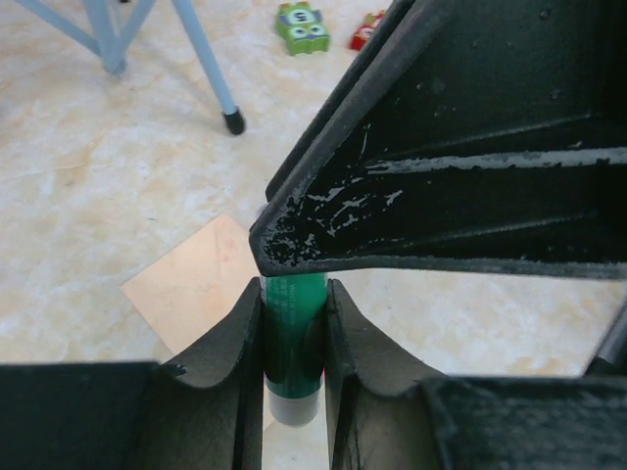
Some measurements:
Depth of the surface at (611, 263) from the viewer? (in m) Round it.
0.08
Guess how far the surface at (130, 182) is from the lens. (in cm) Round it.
39
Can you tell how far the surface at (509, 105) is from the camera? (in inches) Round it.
3
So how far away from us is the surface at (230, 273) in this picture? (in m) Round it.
0.36
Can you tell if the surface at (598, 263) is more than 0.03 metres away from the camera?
yes
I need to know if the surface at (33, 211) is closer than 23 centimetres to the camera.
no
